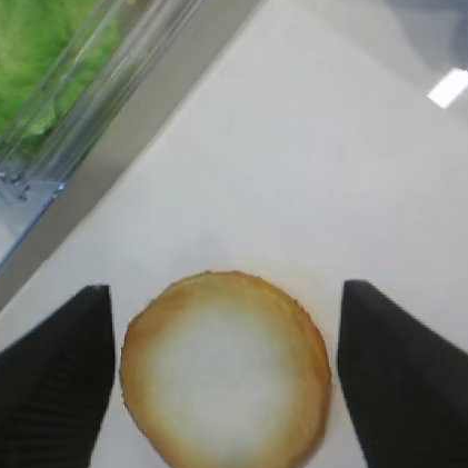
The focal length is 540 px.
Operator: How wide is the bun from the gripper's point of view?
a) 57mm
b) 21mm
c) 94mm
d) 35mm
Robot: c
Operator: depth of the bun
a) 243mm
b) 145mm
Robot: a
